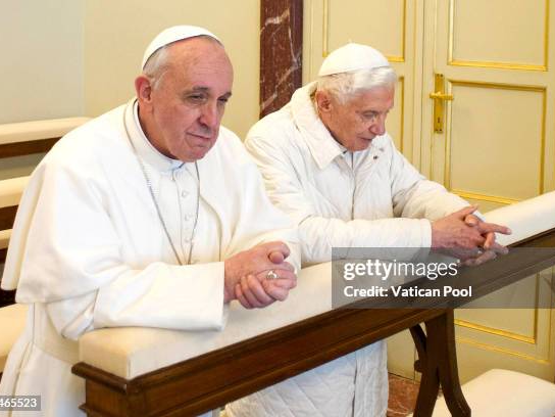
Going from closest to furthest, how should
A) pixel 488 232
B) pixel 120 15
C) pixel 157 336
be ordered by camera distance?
pixel 157 336, pixel 488 232, pixel 120 15

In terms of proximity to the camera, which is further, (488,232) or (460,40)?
(460,40)

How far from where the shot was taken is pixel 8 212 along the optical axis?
4.04m

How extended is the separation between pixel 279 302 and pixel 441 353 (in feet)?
2.78

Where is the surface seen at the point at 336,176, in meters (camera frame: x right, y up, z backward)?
(0.20, 0.11, -3.46)

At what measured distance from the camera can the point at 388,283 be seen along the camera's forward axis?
2915mm

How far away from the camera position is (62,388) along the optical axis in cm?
257

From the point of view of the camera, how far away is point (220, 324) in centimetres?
234

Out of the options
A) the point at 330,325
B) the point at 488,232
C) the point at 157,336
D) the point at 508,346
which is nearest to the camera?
the point at 157,336

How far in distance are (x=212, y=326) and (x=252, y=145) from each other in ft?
3.82

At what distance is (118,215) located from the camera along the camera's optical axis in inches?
103

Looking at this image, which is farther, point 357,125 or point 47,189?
point 357,125

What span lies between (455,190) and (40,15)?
9.55 ft

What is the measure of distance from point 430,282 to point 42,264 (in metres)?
1.20

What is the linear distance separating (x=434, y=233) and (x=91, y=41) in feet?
13.5

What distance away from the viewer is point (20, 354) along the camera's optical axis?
2663 mm

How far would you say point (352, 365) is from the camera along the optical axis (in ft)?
10.1

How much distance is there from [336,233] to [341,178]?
1.13ft

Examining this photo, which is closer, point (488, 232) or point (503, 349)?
point (488, 232)

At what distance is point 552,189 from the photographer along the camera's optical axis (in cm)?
494

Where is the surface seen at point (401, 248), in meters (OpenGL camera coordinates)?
(0.39, -0.13, -3.18)

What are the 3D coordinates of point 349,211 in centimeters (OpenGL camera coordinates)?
(25, -1, -353)

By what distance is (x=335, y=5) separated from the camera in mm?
5766
